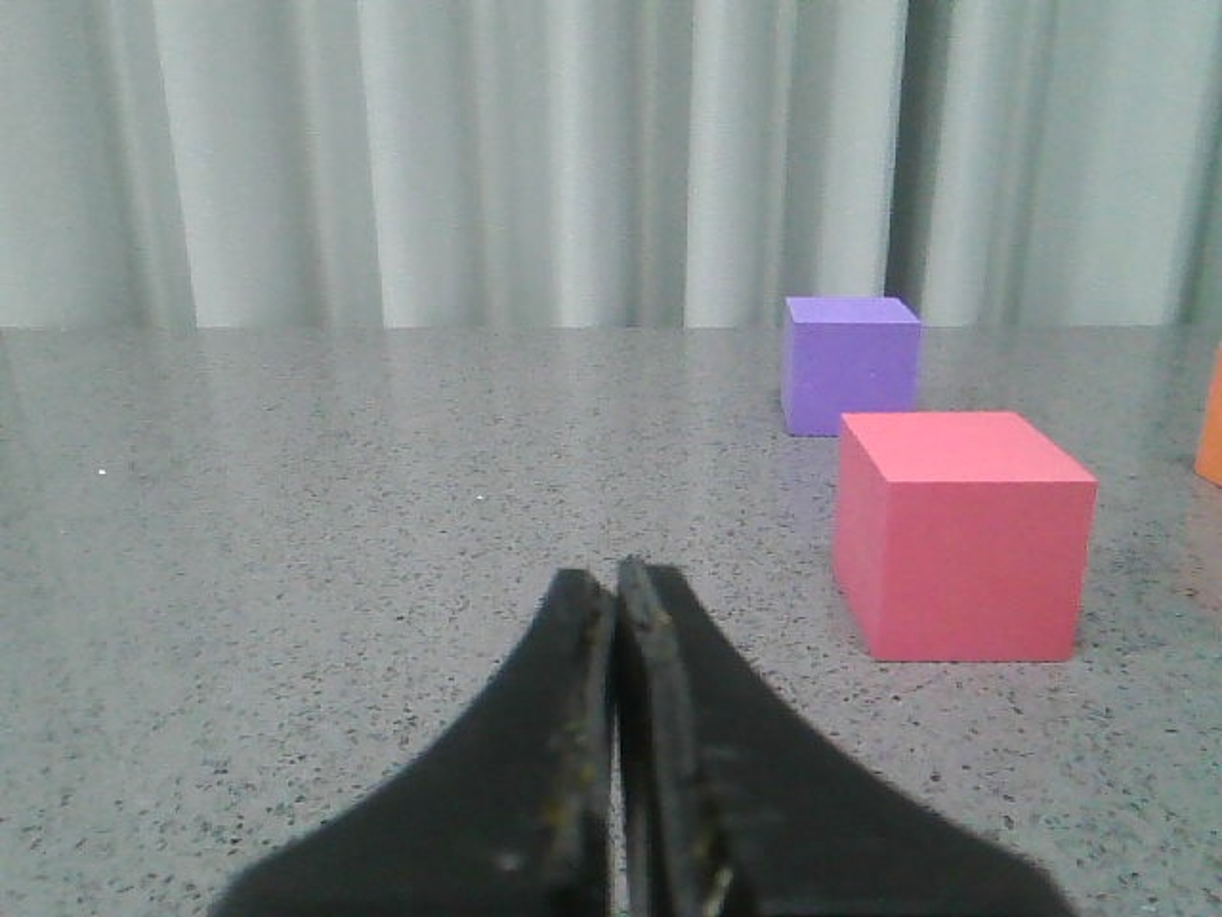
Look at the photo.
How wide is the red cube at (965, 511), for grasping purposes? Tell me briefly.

Roughly 80 mm.

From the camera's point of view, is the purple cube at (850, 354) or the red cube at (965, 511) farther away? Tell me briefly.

Farther: the purple cube

